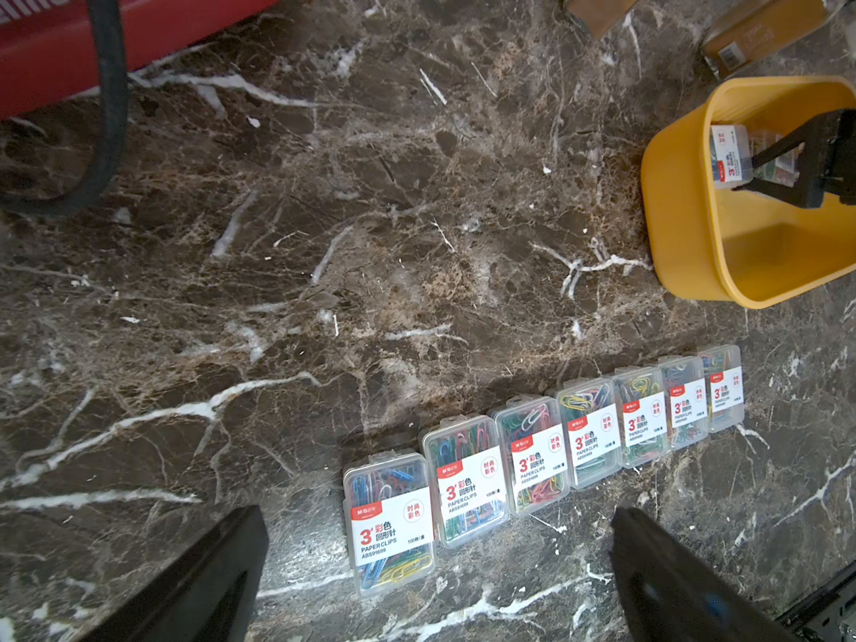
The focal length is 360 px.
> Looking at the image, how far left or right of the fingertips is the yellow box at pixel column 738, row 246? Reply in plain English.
The left/right displacement of the yellow box relative to the tool tip is 30.9 cm right.
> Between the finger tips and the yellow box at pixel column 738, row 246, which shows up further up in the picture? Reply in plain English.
In the picture, the yellow box at pixel column 738, row 246 appears further up.
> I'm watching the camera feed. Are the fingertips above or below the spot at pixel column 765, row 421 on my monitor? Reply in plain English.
The fingertips appear below the spot at pixel column 765, row 421 in the photo.
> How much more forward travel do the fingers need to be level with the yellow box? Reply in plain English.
The yellow box lies ahead of the gripper tips, along the gripper axis, by 29.7 cm.
